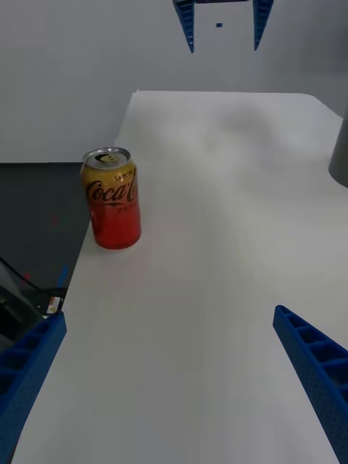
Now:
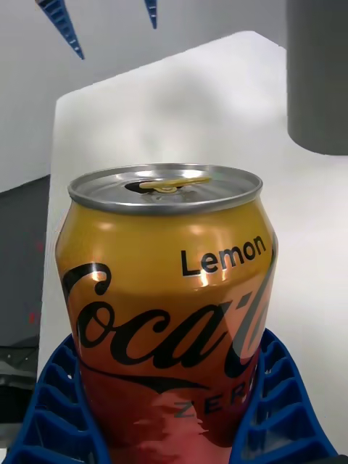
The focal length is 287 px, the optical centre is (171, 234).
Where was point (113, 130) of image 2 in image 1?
[179, 128]
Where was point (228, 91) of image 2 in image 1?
[284, 131]
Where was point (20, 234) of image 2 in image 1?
[40, 206]
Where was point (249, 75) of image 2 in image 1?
[304, 125]
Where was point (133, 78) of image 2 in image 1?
[204, 99]
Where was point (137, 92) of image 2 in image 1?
[206, 109]
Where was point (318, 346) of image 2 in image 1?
[324, 314]
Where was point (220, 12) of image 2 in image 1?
[284, 82]
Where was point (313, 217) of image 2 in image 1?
[337, 232]
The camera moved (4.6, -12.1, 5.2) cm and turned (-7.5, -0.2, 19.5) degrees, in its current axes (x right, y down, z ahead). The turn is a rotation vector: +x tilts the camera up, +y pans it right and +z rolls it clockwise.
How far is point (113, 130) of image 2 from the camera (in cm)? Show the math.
Match in image 1: (179, 128)
Lens distortion: small
Without the rotation = (179, 128) rotated by (7.5, 0.2, -19.5) degrees = (136, 87)
Shift in y = 87 - 130 = -43 px
Pixels from centre = 87 - 234 = -147 px
Depth = (focal length · move down - pixels from centre · move ahead) / shift = (287 · (-12.1) - (-147) · 5.2) / (-43) = (-3472.7 - (-764.4)) / (-43) = -2708.3 / (-43) = 63.0 cm
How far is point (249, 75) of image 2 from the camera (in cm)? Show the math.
Match in image 1: (304, 125)
Lens distortion: small
Without the rotation = (304, 125) rotated by (7.5, 0.2, -19.5) degrees = (261, 38)
Shift in y = 38 - 75 = -37 px
Pixels from centre = 38 - 234 = -196 px
Depth = (focal length · move down - pixels from centre · move ahead) / shift = (287 · (-12.1) - (-196) · 5.2) / (-37) = (-3472.7 - (-1019.2)) / (-37) = -2453.5 / (-37) = 66.3 cm
